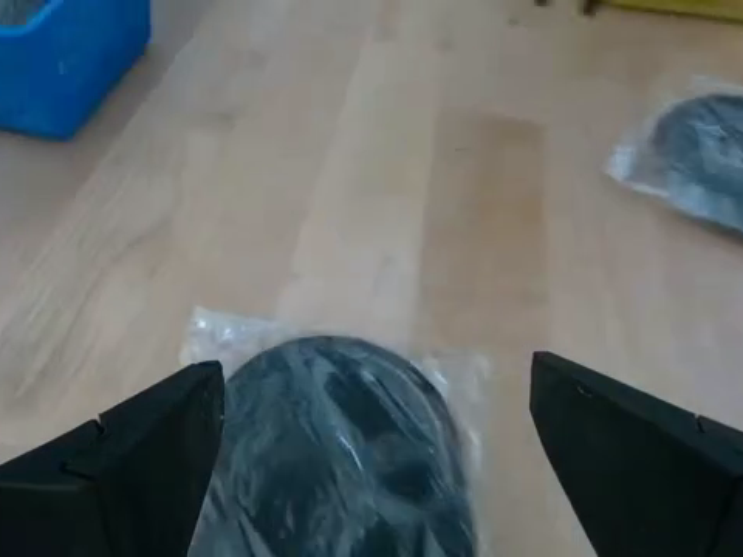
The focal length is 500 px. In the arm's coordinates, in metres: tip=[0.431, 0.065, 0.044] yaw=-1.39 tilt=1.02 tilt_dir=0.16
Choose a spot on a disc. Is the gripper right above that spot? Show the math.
Disc: pixel (339, 441)
Where the gripper would land: (359, 434)
Offset right in the image ≈ -0.005 m
Offset up in the image ≈ -0.002 m
Image right, in the arm's axes = (cos(yaw), sin(yaw)) = (cos(-1.39), sin(-1.39)) = (0.180, -0.984)
Image up, in the arm's axes = (-sin(yaw), cos(yaw)) = (0.984, 0.180)
Move = offset right × image right + offset up × image up = -0.005 × (0.180, -0.984) + (-0.002) × (0.984, 0.180) = (-0.003, 0.005) m
Goal = tip + move = (0.431, 0.065) + (-0.003, 0.005) = (0.428, 0.070) m
Length of the move = √((-0.003)² + 0.005²) = 0.006 m
Lined up (within 0.02 m)? 0.006 < 0.02, so yes
